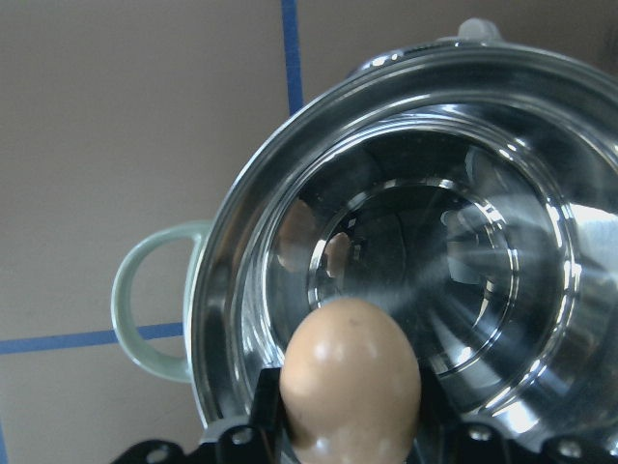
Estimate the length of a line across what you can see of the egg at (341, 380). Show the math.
Real size ≈ 4.3 cm
Edge pixels: (280, 380), (419, 380)
Apparent size = 419 − 280 = 139 px
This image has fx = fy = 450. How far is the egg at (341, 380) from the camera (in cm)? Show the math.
Distance from the camera = focal length × real size / apparent size = 450 × 4.3 / 139 = 13.9 cm
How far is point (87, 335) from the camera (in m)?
0.32
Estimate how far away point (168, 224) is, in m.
0.32
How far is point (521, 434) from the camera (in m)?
0.26
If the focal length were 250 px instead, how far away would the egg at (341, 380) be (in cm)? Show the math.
Distance from the camera = focal length × real size / apparent size = 250 × 4.3 / 139 = 7.7 cm
